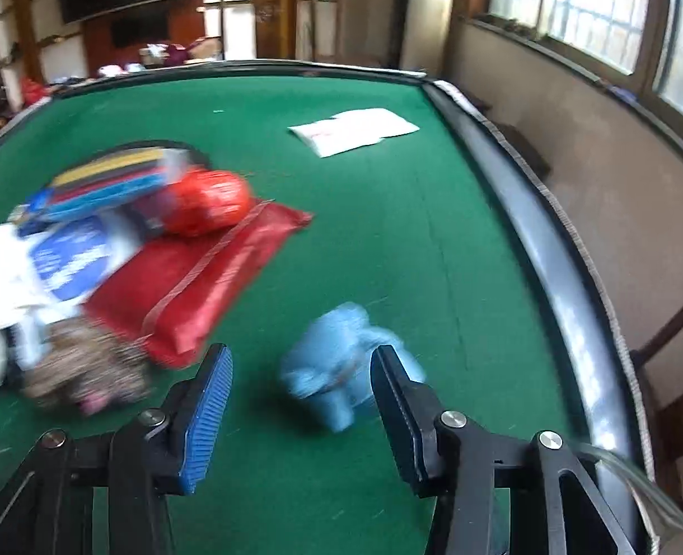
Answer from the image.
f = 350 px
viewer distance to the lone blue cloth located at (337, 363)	142 mm
